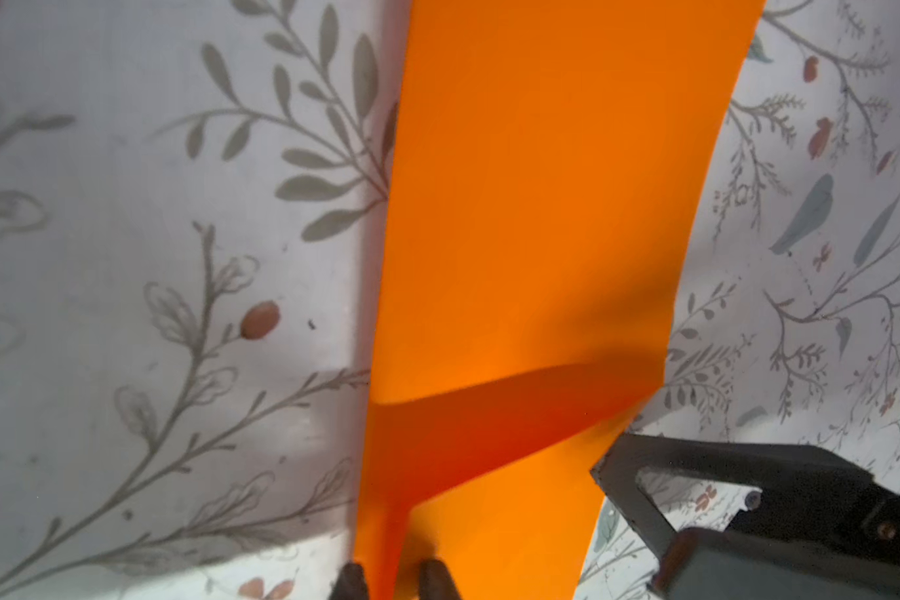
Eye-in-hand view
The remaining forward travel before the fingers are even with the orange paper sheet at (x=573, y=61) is 40 millimeters.
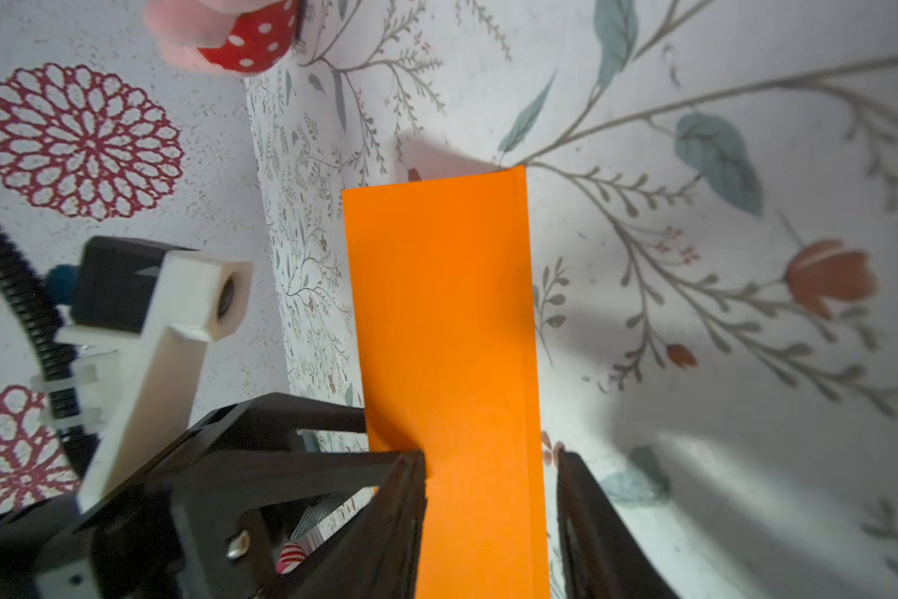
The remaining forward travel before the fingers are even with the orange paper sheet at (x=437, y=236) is 52 millimeters.
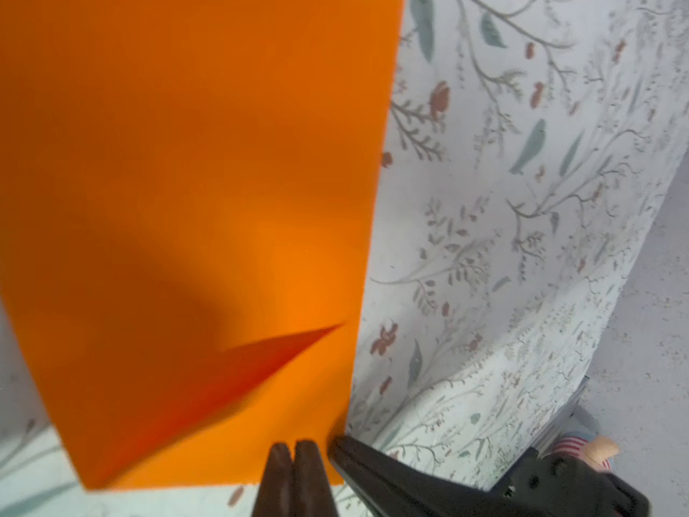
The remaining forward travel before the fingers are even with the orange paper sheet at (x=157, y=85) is 19 millimeters.
